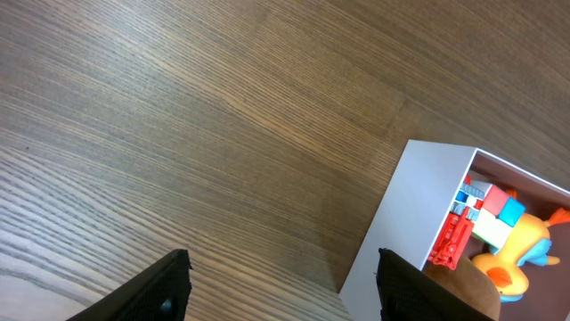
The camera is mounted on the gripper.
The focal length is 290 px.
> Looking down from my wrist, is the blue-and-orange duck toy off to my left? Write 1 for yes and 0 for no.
0
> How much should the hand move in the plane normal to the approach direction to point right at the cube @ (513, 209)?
Right 225 mm, down 95 mm
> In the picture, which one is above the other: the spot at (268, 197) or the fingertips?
The spot at (268, 197)
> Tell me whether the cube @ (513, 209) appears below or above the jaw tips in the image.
Above
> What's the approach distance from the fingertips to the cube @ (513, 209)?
Around 162 mm
